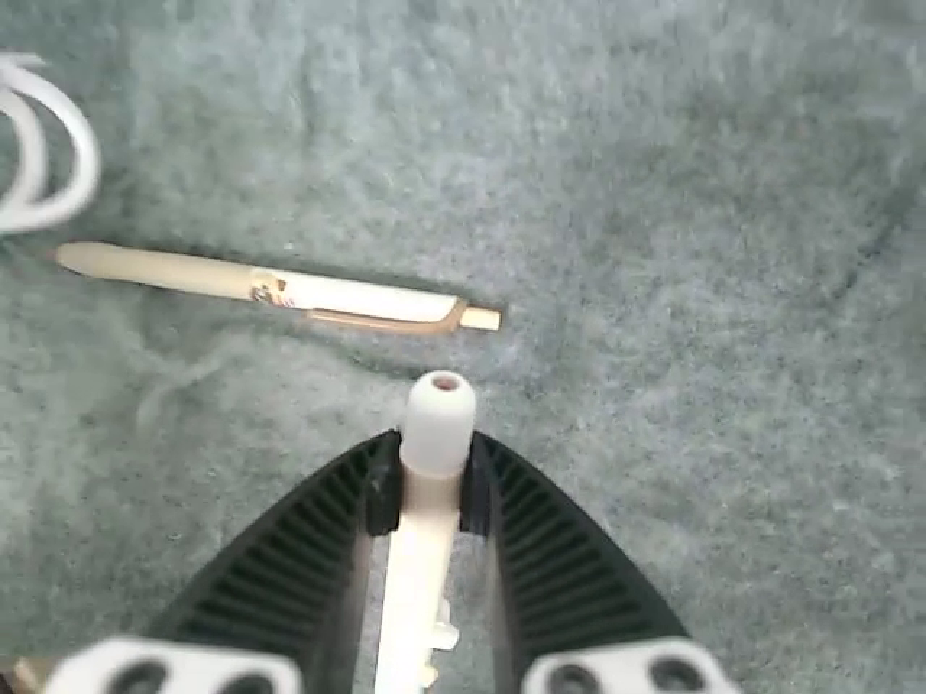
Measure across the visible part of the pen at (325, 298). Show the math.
Actual size: about 14.8 cm
Edges: (55, 257), (499, 325)
Size in the image = sqrt((499 - 55)^2 + (325 - 257)^2) = 449 px
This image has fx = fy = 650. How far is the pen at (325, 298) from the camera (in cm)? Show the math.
Depth = focal length * actual size / size in the image = 650 * 14.8 / 449 = 21.4 cm
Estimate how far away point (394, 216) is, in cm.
20.2
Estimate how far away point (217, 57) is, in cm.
19.6
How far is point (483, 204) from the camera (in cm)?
19.8
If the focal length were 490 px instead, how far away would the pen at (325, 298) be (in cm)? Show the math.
Depth = focal length * actual size / size in the image = 490 * 14.8 / 449 = 16.2 cm
